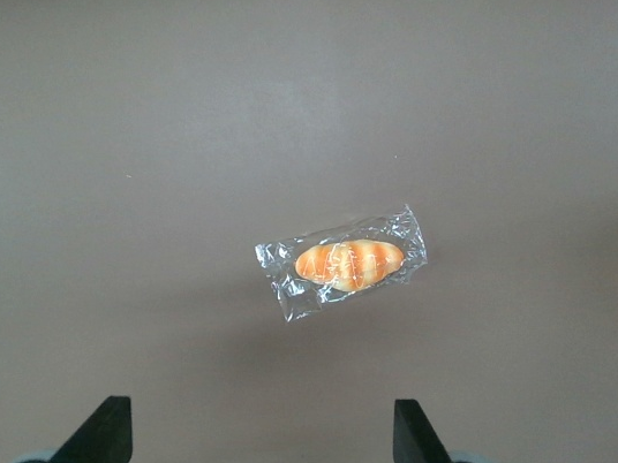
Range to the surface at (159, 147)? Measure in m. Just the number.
0.543
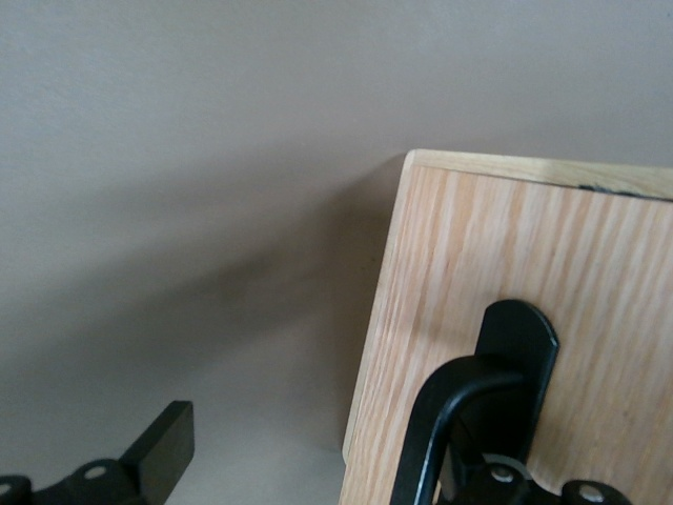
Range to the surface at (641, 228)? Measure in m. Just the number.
0.121
